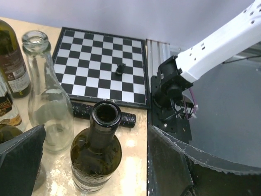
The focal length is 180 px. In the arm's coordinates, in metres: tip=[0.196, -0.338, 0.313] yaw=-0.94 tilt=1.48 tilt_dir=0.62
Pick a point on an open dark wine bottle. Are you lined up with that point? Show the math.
Open dark wine bottle: at (97, 150)
Spot straight below the gripper: (91, 163)
Error right in the image ≈ 0.006 m
Error up in the image ≈ 0.008 m
Image right, in the arm's axes = (cos(yaw), sin(yaw)) = (cos(-0.94), sin(-0.94)) = (0.590, -0.808)
Image up, in the arm's axes = (-sin(yaw), cos(yaw)) = (0.808, 0.590)
Move = error right × image right + error up × image up = 0.006 × (0.590, -0.808) + 0.008 × (0.808, 0.590) = (0.010, 0.000) m
Goal = tip + move = (0.196, -0.338) + (0.010, 0.000) = (0.206, -0.338) m
Distance to move = √(0.010² + 0.000²) = 0.010 m
Lined up (within 0.02 m)? 0.010 < 0.02, so yes
